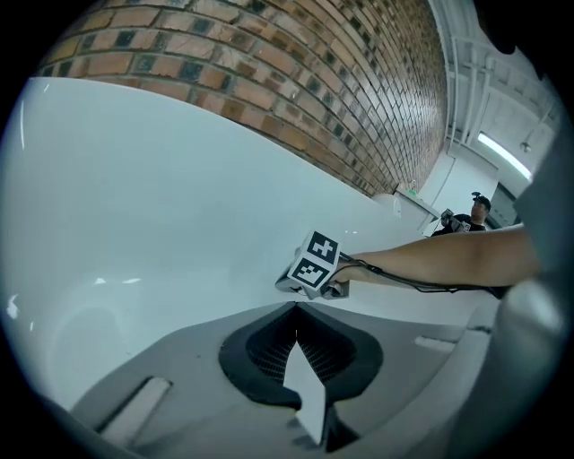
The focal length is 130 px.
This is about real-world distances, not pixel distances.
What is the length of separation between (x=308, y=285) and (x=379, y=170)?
35.72 inches

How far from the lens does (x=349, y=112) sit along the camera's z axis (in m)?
0.391

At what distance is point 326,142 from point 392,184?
3.163ft

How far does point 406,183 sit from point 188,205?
1.904 m

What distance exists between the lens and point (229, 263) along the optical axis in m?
0.392

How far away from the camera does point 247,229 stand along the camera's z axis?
40.0 centimetres

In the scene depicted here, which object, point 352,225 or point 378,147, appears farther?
point 378,147

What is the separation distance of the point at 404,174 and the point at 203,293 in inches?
67.64

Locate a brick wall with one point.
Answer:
(270,73)

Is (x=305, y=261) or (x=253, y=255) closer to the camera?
(x=305, y=261)

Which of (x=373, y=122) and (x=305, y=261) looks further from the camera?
(x=373, y=122)

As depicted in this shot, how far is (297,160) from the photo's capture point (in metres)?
0.373

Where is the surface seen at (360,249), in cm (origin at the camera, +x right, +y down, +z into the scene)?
(25.6, 7.0, 44.8)

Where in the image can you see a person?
(475, 212)

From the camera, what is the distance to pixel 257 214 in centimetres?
39.8

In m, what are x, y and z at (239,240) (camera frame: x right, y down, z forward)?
(-0.153, 0.032, 0.399)

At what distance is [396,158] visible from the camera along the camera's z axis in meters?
0.777

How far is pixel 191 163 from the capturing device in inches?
9.22

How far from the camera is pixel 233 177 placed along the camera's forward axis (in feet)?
1.001
